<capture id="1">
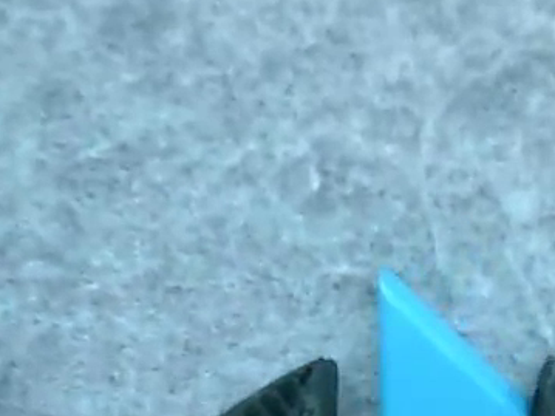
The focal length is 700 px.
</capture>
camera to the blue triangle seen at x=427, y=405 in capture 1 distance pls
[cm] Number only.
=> 10.9
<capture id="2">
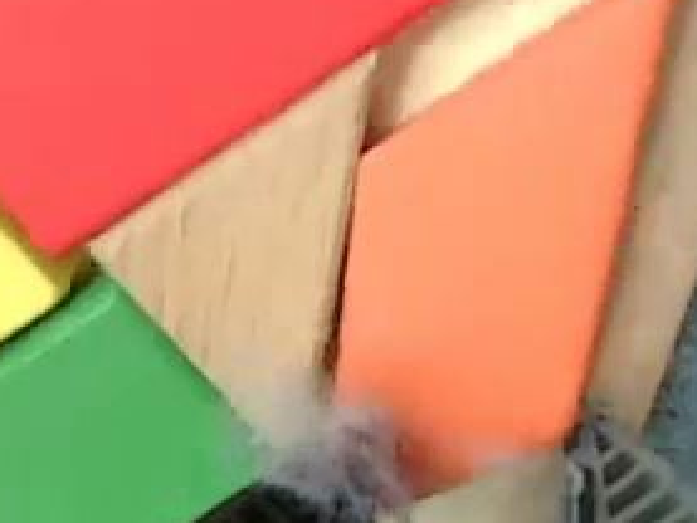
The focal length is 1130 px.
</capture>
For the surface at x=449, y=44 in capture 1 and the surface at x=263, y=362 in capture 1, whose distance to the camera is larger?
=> surface at x=263, y=362 in capture 1
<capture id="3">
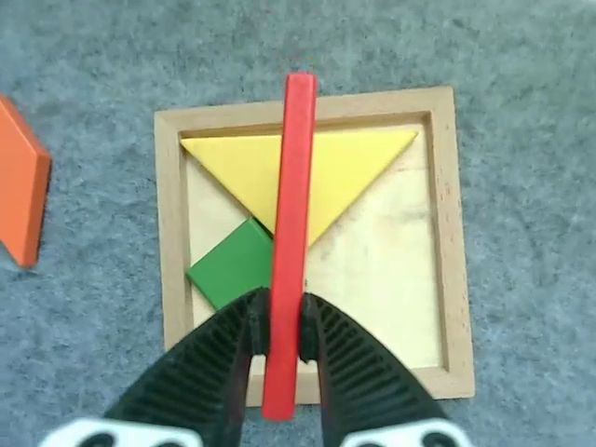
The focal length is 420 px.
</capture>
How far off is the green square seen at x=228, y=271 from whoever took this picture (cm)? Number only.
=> 16.6
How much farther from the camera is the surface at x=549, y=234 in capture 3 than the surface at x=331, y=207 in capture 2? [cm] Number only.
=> 6.0
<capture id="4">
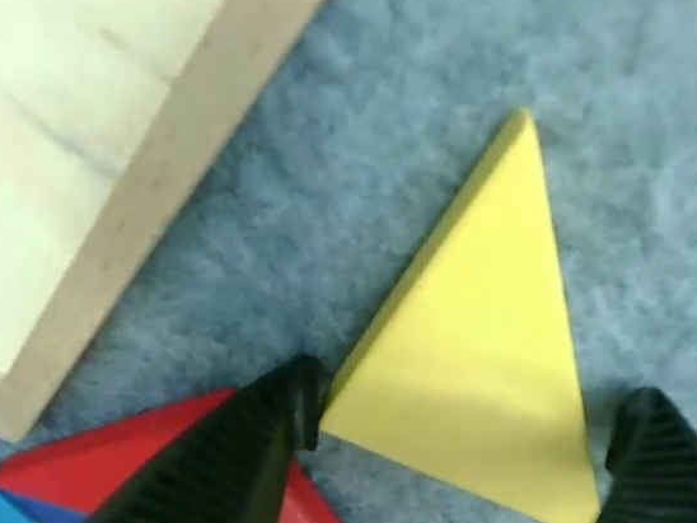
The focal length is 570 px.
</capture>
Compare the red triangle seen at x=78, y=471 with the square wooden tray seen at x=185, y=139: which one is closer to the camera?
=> square wooden tray
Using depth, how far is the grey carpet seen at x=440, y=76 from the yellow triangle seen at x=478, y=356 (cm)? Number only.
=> 4.6
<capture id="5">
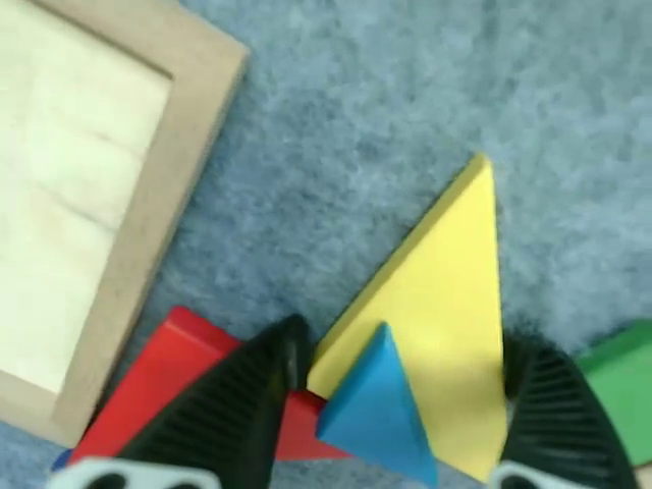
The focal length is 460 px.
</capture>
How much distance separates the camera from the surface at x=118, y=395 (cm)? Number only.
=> 11.9
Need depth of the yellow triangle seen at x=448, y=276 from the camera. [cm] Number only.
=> 9.7
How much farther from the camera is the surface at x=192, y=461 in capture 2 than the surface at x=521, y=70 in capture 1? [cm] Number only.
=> 2.2
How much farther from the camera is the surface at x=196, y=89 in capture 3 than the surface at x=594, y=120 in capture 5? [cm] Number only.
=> 9.3
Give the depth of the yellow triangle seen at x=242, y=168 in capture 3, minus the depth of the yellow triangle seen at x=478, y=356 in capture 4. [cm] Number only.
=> 7.1
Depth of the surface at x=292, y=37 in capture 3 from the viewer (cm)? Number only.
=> 18.0
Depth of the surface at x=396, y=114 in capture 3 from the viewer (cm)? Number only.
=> 16.5
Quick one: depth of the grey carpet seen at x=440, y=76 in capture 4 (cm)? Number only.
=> 8.1
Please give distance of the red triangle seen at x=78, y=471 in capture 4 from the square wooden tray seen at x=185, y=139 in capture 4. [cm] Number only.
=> 8.5
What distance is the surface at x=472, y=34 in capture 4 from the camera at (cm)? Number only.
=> 7.8
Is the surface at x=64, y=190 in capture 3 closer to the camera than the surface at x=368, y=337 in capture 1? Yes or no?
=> No.
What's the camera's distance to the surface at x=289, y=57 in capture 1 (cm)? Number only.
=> 11.1
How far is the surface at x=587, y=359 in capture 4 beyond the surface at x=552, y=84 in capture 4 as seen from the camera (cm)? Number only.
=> 2.5
